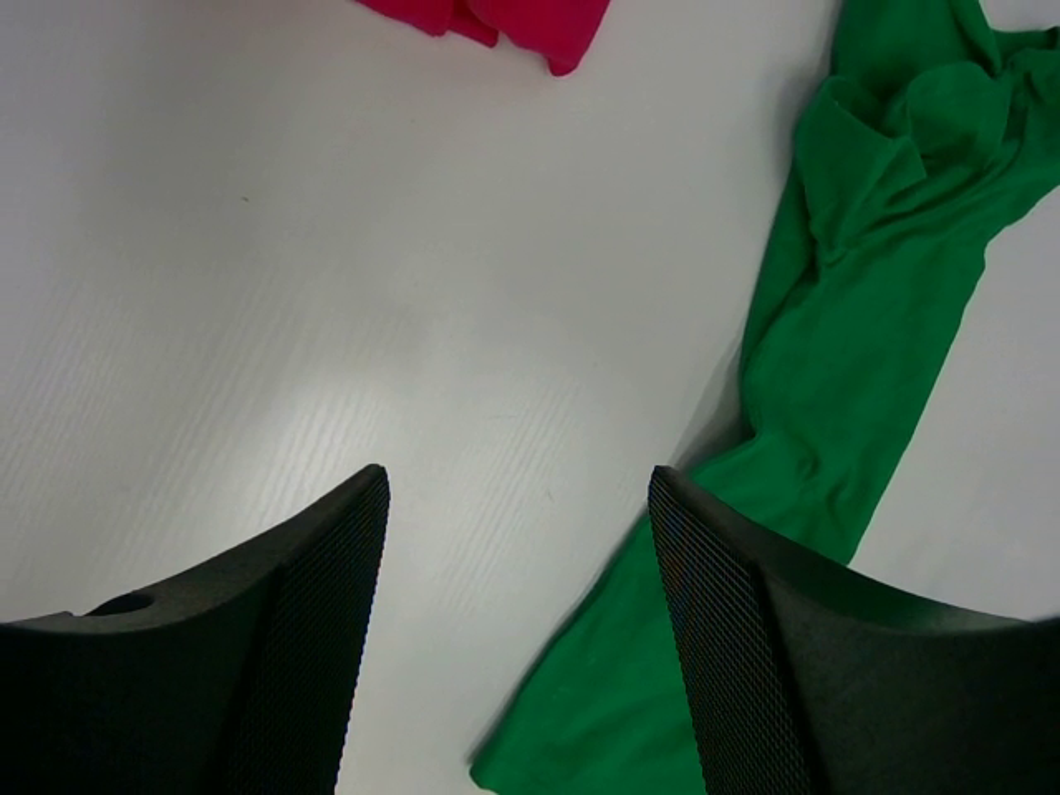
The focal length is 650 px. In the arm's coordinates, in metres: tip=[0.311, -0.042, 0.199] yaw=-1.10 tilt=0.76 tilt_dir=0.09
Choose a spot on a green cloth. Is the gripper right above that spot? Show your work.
Green cloth: pixel (929, 133)
Spot straight below the gripper: (394, 373)
Offset right in the image ≈ 0.275 m
Offset up in the image ≈ 0.122 m
Image right, in the arm's axes = (cos(yaw), sin(yaw)) = (cos(-1.10), sin(-1.10)) = (0.454, -0.891)
Image up, in the arm's axes = (-sin(yaw), cos(yaw)) = (0.891, 0.454)
Move = offset right × image right + offset up × image up = 0.275 × (0.454, -0.891) + 0.122 × (0.891, 0.454) = (0.234, -0.190) m
Target = tip + move = (0.311, -0.042) + (0.234, -0.190) = (0.545, -0.232) m
Length of the move = √(0.234² + (-0.190)²) = 0.301 m
Lined up (within 0.02 m)? 0.301 ≥ 0.02, so no
